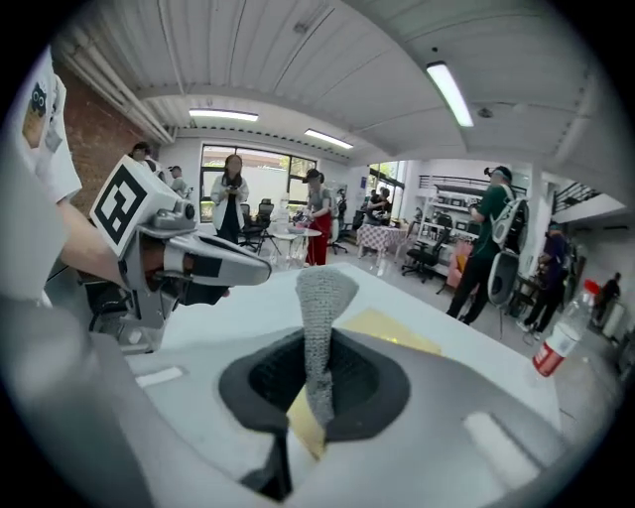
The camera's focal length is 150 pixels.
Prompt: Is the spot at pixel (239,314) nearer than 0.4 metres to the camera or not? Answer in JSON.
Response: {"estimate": true}

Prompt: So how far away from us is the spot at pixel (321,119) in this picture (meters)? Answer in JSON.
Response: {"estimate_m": 2.29}

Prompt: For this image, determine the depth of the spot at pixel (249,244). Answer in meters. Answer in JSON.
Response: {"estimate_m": 3.06}

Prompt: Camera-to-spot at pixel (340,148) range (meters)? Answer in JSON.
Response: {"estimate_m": 4.05}

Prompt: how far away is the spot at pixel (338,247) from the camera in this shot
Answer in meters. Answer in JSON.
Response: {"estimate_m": 3.65}

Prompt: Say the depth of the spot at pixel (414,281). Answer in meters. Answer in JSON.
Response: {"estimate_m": 2.38}

